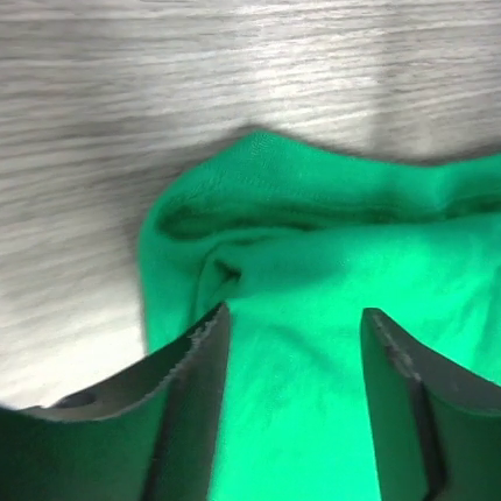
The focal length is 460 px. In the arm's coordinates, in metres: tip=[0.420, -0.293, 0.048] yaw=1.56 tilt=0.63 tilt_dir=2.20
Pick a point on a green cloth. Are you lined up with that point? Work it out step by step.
Green cloth: pixel (290, 231)
Going straight down, the gripper lands at: (280, 291)
Error right in the picture ≈ 0.009 m
Error up in the picture ≈ 0.017 m
Picture right, in the arm's axes = (cos(yaw), sin(yaw)) = (cos(1.56), sin(1.56)) = (0.011, 1.000)
Picture up, in the arm's axes = (-sin(yaw), cos(yaw)) = (-1.000, 0.011)
Move = error right * picture right + error up * picture up = 0.009 * (0.011, 1.000) + 0.017 * (-1.000, 0.011) = (-0.017, 0.009) m
New position = tip + move = (0.420, -0.293) + (-0.017, 0.009) = (0.403, -0.284) m
Distance to move = sqrt((-0.017)^2 + 0.009^2) = 0.019 m
Lined up (within 0.02 m)? 0.019 < 0.02, so yes
